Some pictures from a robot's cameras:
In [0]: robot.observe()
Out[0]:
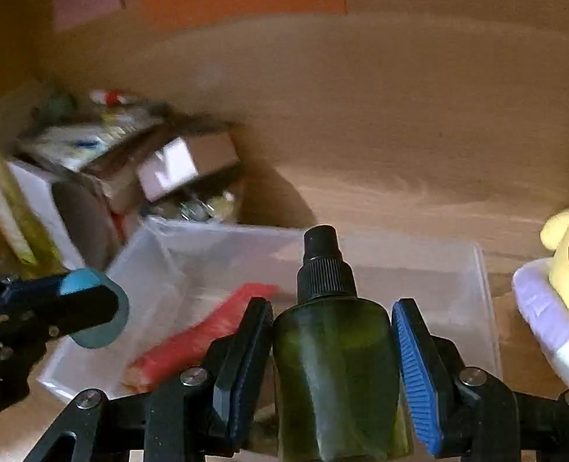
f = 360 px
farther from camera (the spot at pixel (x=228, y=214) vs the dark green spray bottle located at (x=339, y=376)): The spot at pixel (x=228, y=214).
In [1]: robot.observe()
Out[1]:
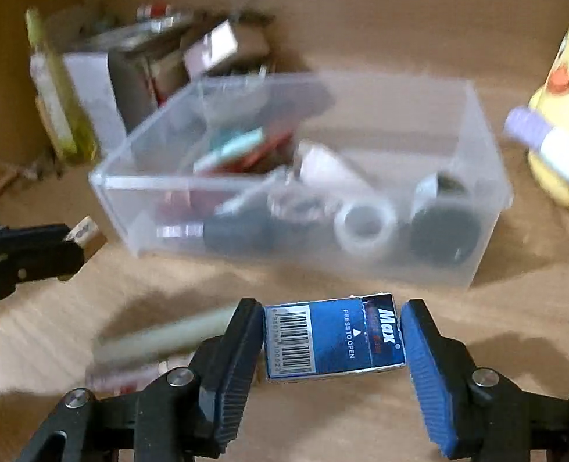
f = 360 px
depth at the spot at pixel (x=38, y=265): 153 mm.
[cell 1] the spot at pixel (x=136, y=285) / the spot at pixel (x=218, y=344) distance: 180 mm.
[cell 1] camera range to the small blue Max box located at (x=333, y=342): 114 mm.
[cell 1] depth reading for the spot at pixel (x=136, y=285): 250 mm.
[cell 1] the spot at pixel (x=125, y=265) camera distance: 267 mm.
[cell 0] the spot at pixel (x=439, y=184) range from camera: 286 mm.
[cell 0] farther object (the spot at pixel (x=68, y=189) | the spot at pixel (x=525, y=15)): The spot at pixel (x=68, y=189).
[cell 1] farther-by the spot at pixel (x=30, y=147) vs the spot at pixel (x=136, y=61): 109 mm.
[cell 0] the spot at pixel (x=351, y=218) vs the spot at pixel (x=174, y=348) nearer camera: The spot at pixel (x=174, y=348).
